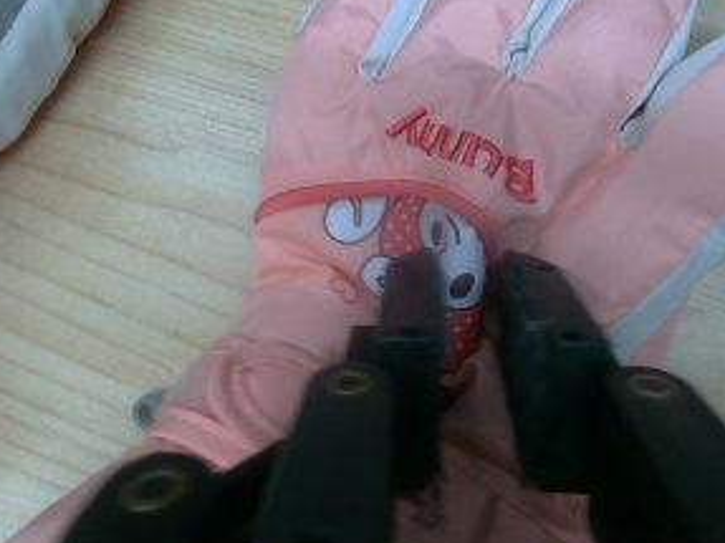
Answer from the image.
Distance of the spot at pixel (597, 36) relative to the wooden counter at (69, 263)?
13.8cm.
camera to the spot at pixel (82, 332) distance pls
13.6cm.
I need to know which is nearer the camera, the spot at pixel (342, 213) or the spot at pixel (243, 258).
The spot at pixel (342, 213).
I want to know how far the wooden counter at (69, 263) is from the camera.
14.1cm.
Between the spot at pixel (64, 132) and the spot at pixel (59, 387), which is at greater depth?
The spot at pixel (64, 132).
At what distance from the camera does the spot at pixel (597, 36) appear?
12.3cm.
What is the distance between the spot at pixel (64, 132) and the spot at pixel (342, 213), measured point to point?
9.0cm.
